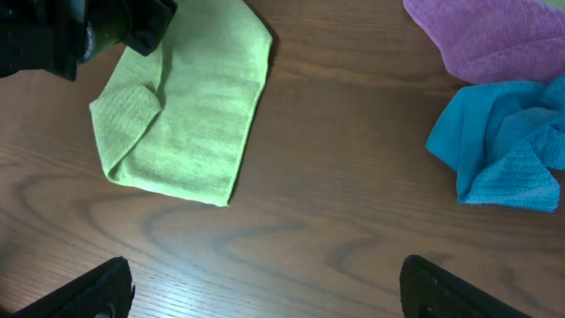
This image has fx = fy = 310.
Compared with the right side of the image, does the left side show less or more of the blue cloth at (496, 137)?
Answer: less
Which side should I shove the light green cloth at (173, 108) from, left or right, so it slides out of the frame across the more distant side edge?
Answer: left
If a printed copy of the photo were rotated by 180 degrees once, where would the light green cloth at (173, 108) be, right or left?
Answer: right
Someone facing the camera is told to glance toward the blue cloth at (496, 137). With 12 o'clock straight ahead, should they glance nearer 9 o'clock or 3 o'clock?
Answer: 9 o'clock
